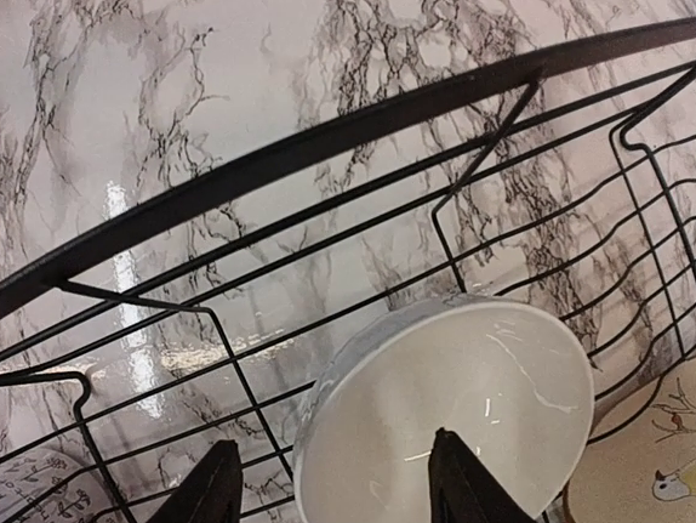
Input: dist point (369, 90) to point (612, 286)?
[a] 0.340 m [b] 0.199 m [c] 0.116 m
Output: b
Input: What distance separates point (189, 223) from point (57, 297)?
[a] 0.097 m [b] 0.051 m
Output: a
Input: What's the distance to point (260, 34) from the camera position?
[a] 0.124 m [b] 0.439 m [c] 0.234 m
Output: c
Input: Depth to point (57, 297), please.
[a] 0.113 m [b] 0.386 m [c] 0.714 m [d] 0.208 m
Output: d
